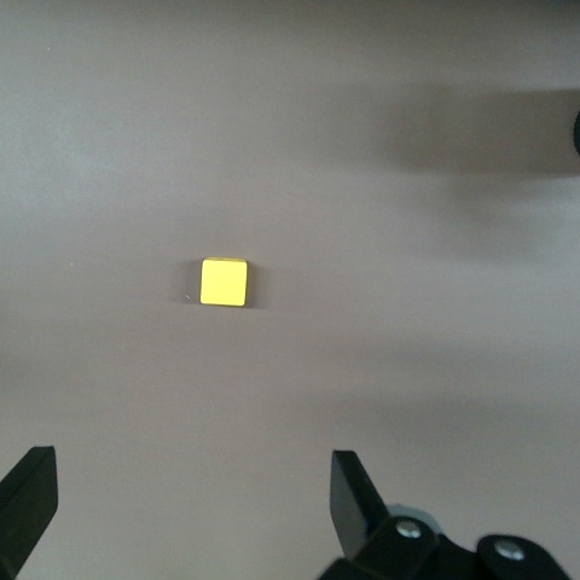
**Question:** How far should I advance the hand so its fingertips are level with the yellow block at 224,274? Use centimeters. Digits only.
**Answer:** 36

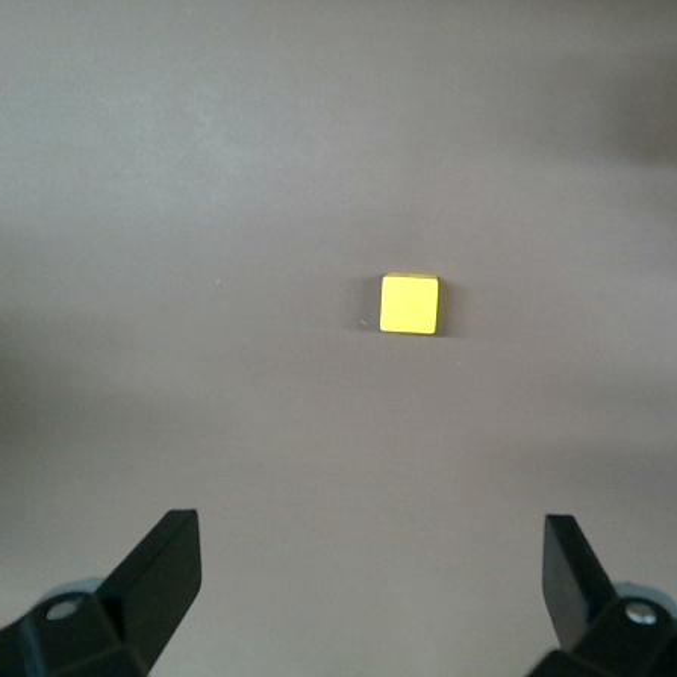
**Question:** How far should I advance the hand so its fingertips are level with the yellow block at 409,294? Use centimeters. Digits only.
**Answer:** 36

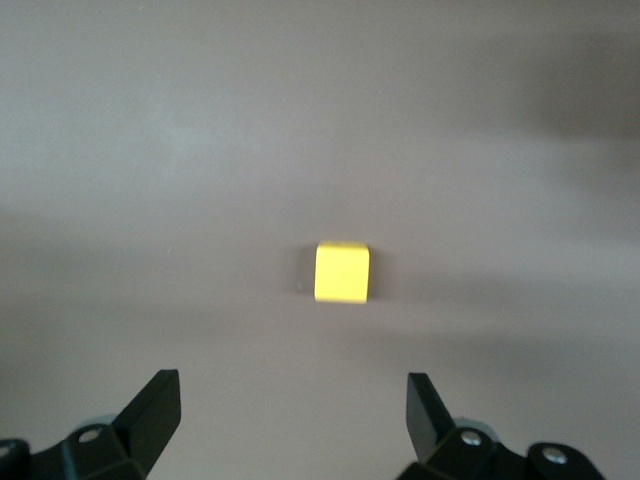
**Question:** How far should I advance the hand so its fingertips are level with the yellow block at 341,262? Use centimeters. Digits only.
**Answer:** 20

